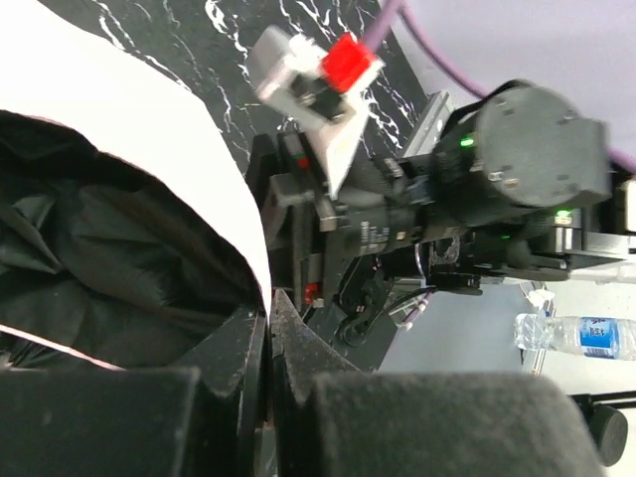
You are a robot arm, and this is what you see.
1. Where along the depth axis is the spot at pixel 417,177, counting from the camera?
260 mm.
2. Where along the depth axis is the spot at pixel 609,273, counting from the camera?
392 mm.
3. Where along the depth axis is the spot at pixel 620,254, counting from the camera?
275 mm.
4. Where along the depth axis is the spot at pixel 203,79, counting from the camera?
364 mm.
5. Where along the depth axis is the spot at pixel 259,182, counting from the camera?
251 mm.
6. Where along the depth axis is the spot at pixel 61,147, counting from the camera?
242 mm.
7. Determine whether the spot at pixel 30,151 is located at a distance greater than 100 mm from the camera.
Yes.
